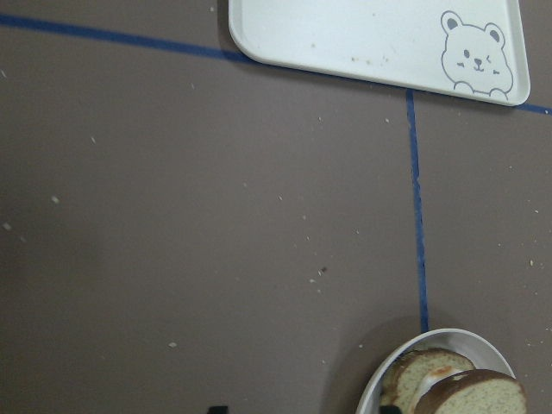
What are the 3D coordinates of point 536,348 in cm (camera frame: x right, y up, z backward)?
(29.1, -15.6, -44.8)

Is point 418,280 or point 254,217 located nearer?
point 254,217

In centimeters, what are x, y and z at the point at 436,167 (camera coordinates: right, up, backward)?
(17.1, 4.4, -42.7)

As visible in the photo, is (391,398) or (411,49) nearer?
(391,398)

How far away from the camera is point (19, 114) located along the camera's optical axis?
0.283 metres

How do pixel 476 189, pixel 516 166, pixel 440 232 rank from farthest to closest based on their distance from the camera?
pixel 516 166, pixel 476 189, pixel 440 232

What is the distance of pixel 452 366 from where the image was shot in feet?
1.155

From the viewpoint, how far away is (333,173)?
0.376 m

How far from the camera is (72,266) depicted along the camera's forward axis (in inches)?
11.13

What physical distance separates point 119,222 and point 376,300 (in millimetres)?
237

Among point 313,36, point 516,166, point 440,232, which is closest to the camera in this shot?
point 313,36

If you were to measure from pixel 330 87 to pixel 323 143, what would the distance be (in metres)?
0.058

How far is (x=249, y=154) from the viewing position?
347 mm

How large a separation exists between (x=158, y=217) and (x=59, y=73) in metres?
0.128

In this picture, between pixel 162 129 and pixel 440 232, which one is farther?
pixel 440 232

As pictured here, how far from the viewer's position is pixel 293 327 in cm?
34.1

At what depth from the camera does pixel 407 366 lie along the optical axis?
34.4 cm

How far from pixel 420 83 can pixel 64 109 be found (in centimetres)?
34.4

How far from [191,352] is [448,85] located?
0.381m

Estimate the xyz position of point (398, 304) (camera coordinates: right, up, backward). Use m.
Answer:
(0.116, -0.091, -0.384)

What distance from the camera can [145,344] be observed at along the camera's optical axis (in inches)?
11.59

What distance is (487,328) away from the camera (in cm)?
42.4

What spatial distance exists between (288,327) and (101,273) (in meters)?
0.155
